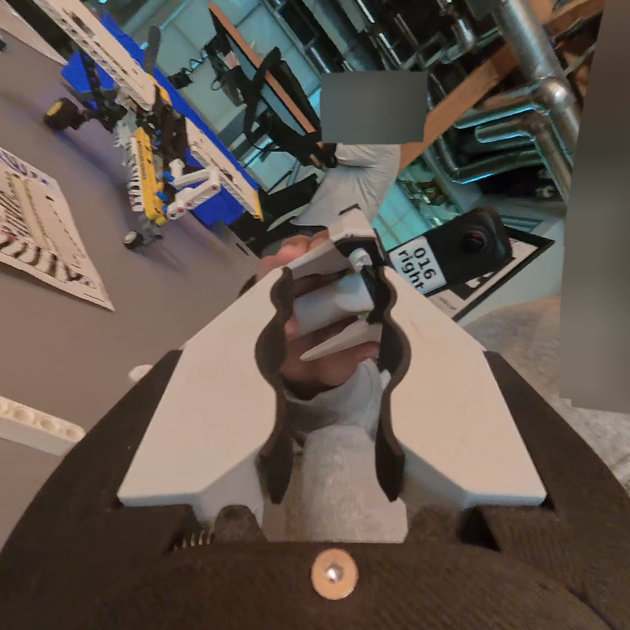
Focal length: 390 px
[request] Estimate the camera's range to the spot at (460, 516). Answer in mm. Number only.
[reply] 63
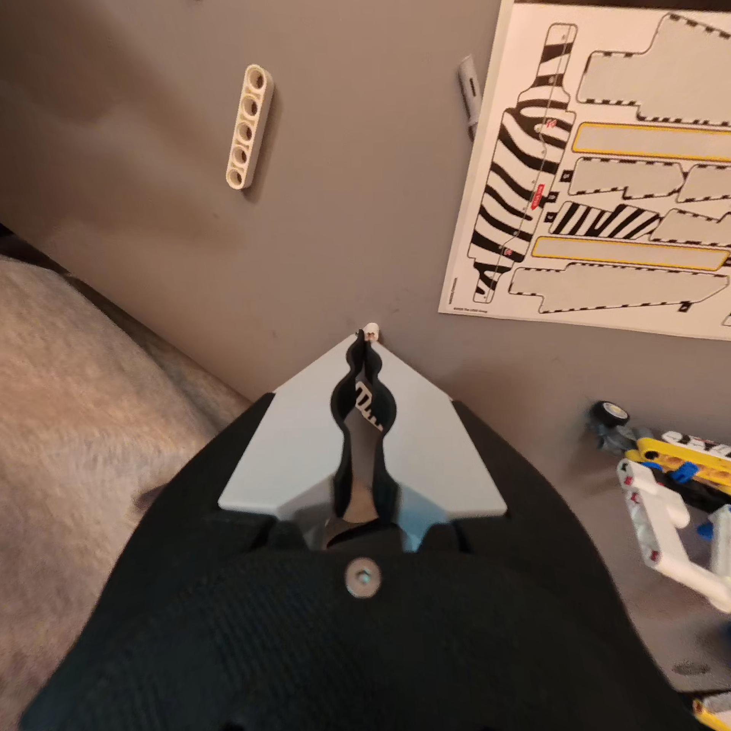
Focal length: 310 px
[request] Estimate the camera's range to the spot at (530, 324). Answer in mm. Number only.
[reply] 148
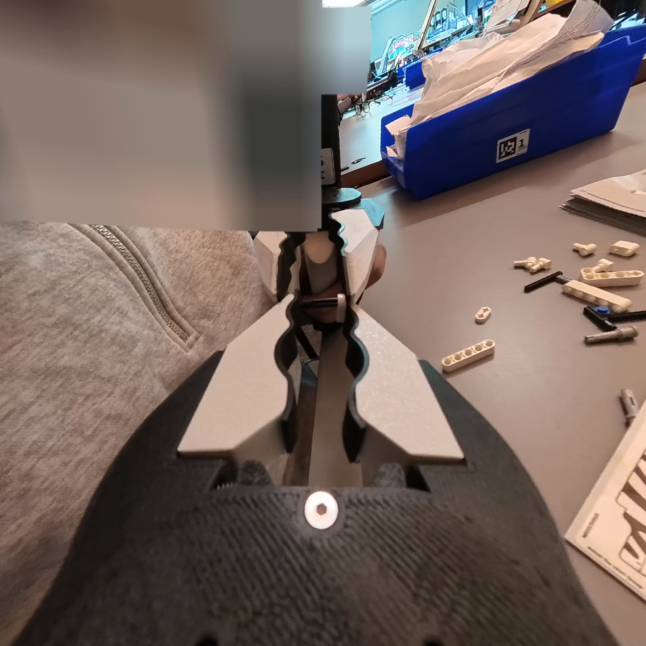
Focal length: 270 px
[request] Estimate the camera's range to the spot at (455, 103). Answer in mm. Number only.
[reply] 359
